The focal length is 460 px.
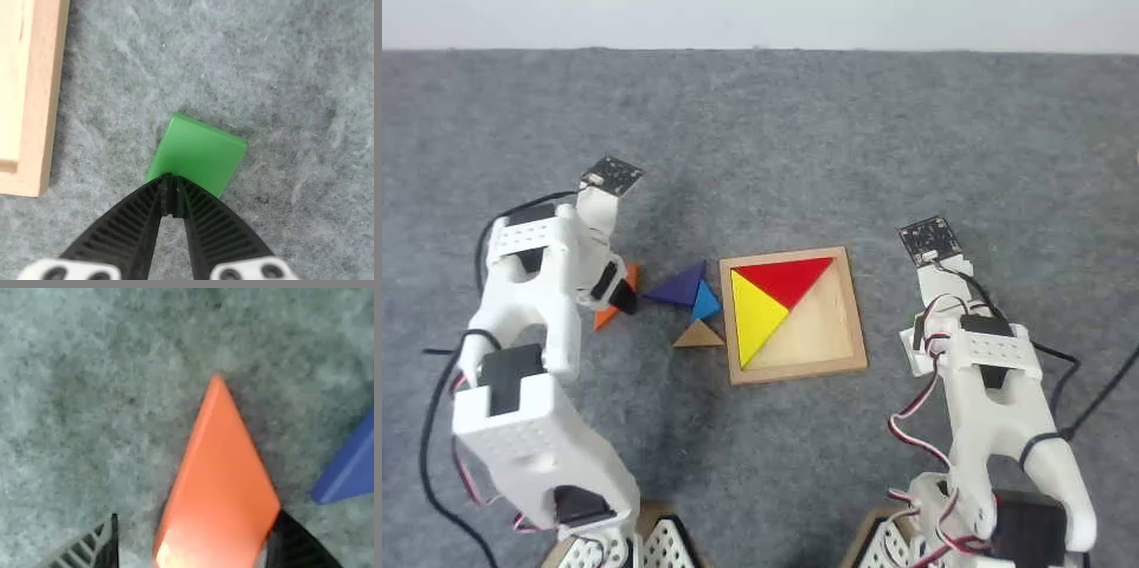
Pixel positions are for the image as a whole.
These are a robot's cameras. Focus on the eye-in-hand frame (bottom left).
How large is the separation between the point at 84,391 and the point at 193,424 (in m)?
0.025

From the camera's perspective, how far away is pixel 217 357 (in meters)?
0.100

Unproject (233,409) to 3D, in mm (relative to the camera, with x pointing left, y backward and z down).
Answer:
(-10, -98, -4)

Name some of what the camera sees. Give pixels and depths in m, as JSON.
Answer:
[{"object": "orange parallelogram", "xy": [216, 514], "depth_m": 0.102}]

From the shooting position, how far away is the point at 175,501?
0.329 feet

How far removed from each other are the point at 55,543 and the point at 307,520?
0.201 ft

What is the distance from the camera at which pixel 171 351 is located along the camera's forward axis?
9.9cm

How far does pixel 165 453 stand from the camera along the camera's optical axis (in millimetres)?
105

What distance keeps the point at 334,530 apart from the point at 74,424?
0.067 meters

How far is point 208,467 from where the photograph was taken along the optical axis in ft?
0.326

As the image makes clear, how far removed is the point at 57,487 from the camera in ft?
0.348

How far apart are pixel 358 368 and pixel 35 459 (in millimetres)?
74

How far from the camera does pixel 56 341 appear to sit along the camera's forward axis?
98 mm

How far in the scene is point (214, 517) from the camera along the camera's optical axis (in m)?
0.102

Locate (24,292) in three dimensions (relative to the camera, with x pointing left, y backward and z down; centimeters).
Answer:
(3.3, -9.6, -2.8)
